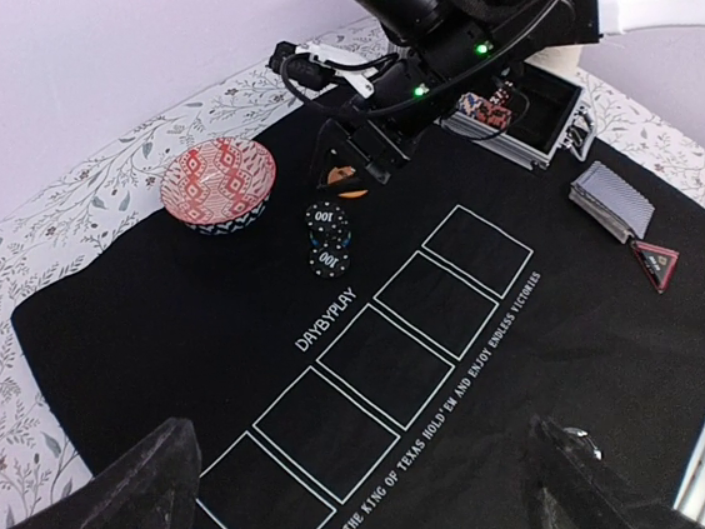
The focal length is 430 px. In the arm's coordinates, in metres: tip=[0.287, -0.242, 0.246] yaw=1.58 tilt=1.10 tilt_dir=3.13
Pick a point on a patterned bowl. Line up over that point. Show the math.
Patterned bowl: at (218, 184)
Spot straight below the gripper: (349, 489)
Offset right in the image ~ -0.146 m
Offset up in the image ~ 0.294 m
Image right, in the arm's axes = (cos(yaw), sin(yaw)) = (cos(1.58), sin(1.58)) = (-0.009, 1.000)
Image up, in the arm's axes = (-sin(yaw), cos(yaw)) = (-1.000, -0.009)
Move = offset right * image right + offset up * image up = -0.146 * (-0.009, 1.000) + 0.294 * (-1.000, -0.009) = (-0.293, -0.149) m
New position = tip + move = (0.287, -0.242) + (-0.293, -0.149) = (-0.006, -0.391) m
Length of the move = sqrt((-0.293)**2 + (-0.149)**2) = 0.329 m
Lined up already (within 0.02 m)? 0.329 >= 0.02, so no
